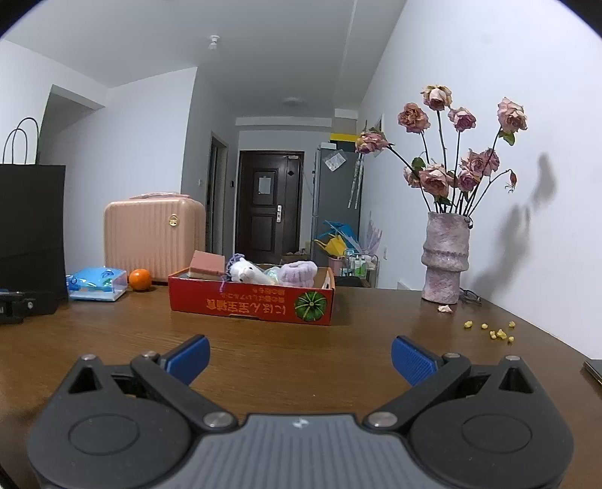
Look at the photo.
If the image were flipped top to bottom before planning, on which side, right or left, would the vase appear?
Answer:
right
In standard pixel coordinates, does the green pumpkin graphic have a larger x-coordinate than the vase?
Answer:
no
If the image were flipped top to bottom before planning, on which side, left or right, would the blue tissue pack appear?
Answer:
left
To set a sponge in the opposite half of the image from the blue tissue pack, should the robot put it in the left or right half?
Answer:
right
